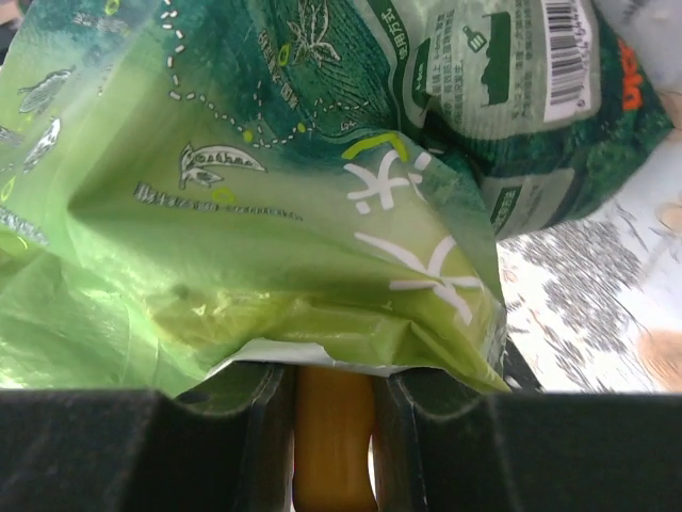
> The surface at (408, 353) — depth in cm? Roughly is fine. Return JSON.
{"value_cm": 10}
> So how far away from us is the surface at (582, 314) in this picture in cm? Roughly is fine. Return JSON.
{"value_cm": 22}
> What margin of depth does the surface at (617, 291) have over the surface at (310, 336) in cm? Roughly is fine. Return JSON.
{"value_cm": 10}
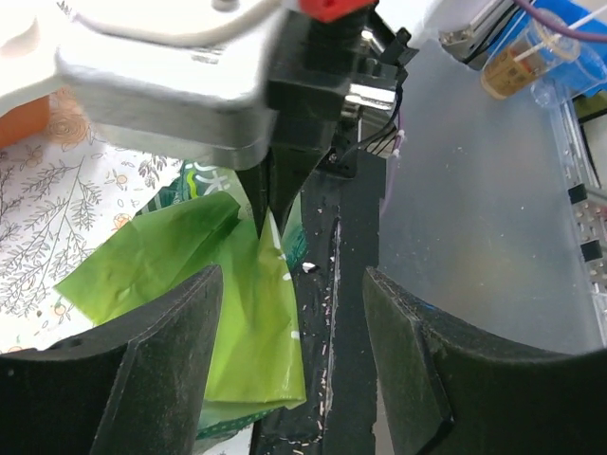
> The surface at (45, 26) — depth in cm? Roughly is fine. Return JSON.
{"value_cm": 27}
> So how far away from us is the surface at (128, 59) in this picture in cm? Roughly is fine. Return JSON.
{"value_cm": 7}
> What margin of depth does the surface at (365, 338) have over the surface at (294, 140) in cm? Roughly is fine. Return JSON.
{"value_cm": 26}
